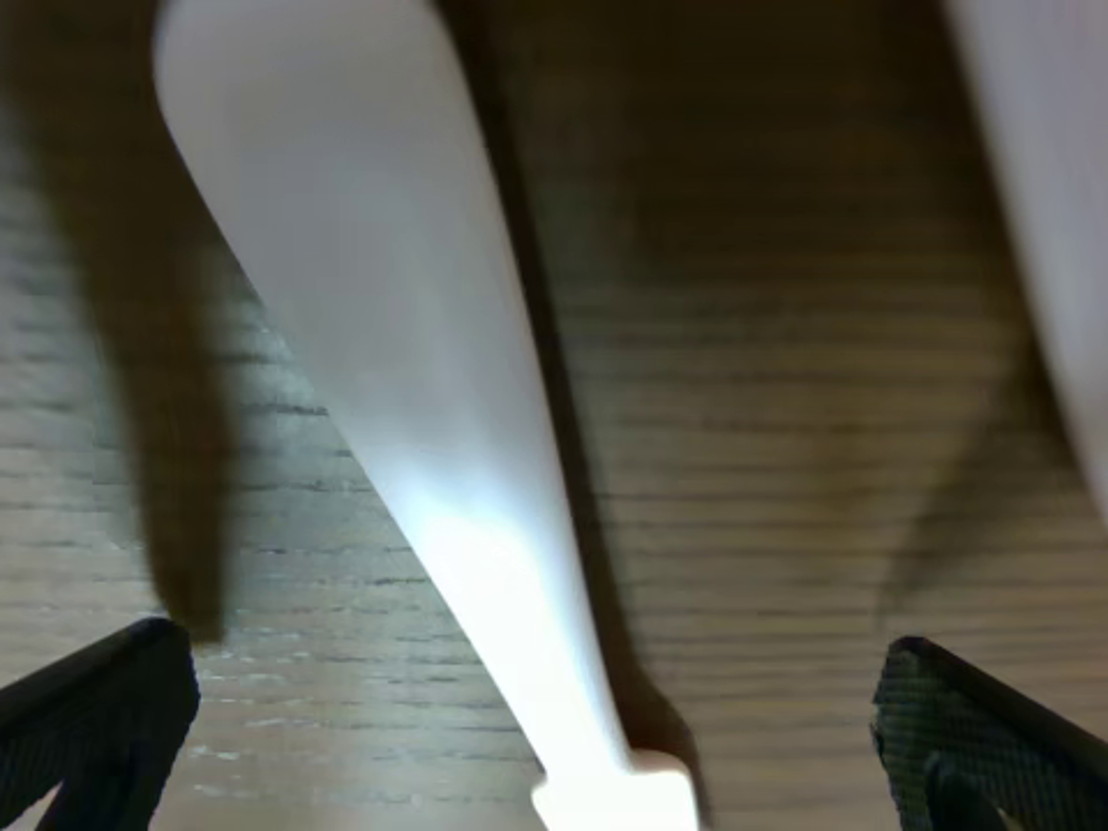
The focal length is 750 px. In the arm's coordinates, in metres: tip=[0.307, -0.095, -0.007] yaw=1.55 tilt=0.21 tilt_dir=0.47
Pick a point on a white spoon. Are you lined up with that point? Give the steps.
White spoon: at (317, 107)
Going straight down, the gripper lands at: (526, 681)
Error right in the image ~ -0.015 m
Error up in the image ~ 0.070 m
Image right, in the arm's axes = (cos(yaw), sin(yaw)) = (cos(1.55), sin(1.55)) = (0.021, 1.000)
Image up, in the arm's axes = (-sin(yaw), cos(yaw)) = (-1.000, 0.021)
Move = error right * image right + error up * image up = -0.015 * (0.021, 1.000) + 0.070 * (-1.000, 0.021) = (-0.070, -0.014) m
Target = tip + move = (0.307, -0.095) + (-0.070, -0.014) = (0.237, -0.109) m
Distance to move = sqrt((-0.070)**2 + (-0.014)**2) = 0.071 m
Lined up (within 0.02 m)? 0.071 >= 0.02, so no
